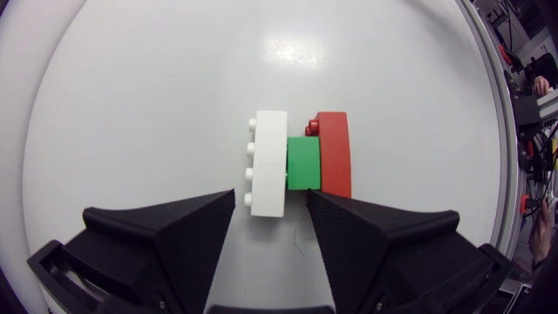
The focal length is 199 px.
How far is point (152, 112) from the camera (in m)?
0.16
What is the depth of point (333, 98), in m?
0.15
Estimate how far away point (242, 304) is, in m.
0.12
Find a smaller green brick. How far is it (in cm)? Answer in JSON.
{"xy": [303, 163], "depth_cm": 11.3}
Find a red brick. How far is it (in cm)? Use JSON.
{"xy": [336, 152], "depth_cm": 11.3}
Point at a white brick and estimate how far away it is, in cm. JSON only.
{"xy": [267, 161], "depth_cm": 11.5}
